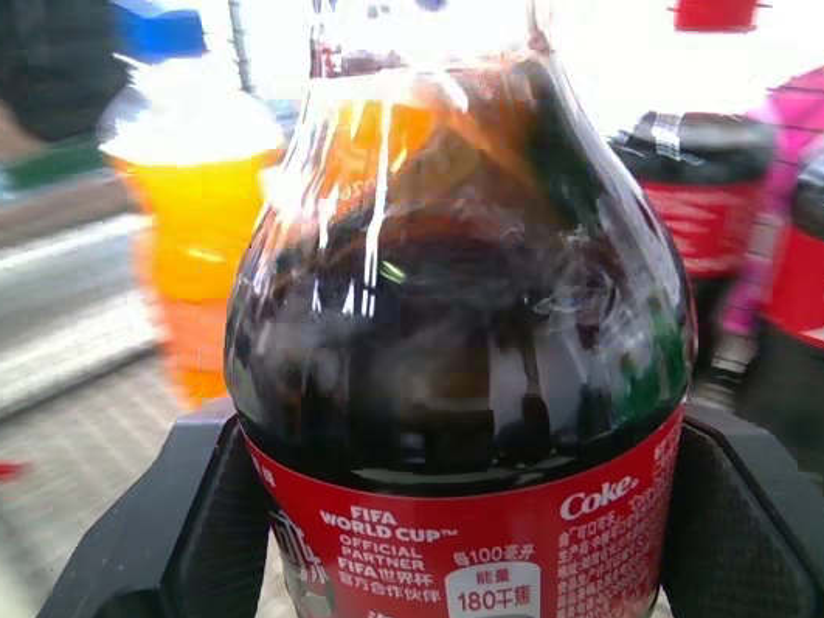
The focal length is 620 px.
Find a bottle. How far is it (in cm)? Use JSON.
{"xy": [429, 562], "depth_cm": 6.2}
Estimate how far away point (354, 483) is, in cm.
6.1
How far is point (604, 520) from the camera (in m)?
0.064
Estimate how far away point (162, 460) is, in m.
0.071
